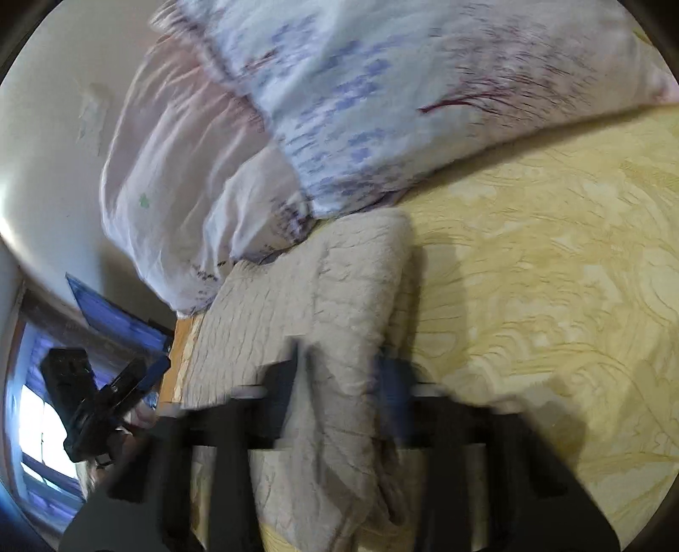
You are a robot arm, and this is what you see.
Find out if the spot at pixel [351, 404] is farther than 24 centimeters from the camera No
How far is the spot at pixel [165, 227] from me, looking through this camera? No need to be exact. 32 centimeters
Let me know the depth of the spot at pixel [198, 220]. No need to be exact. 32 centimeters
